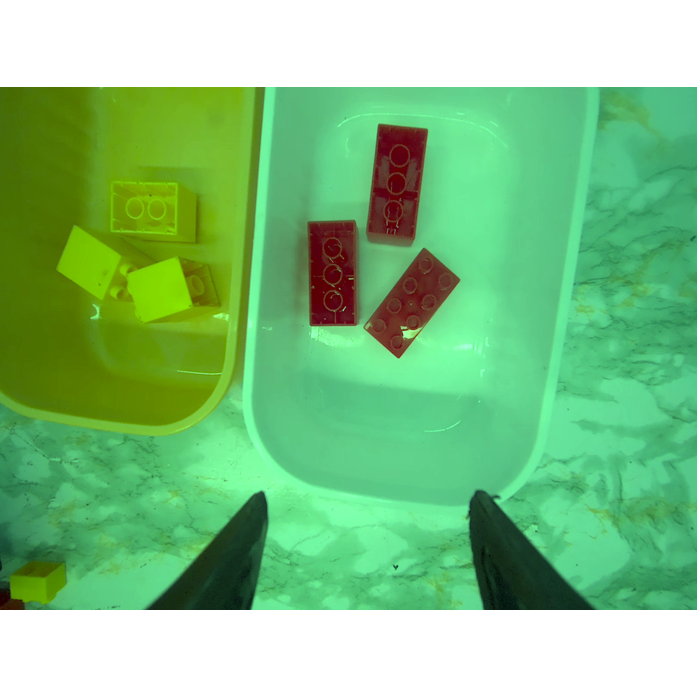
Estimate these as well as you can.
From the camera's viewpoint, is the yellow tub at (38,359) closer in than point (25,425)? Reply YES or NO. YES.
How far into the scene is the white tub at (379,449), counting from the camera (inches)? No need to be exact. 8 inches.
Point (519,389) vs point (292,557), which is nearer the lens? Point (519,389).
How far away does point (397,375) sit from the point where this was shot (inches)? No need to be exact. 8 inches.
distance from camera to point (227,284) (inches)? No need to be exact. 9 inches.
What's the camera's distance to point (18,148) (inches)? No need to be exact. 7 inches.
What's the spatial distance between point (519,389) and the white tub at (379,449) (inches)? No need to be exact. 4 inches.
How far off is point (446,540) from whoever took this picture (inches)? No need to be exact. 9 inches.
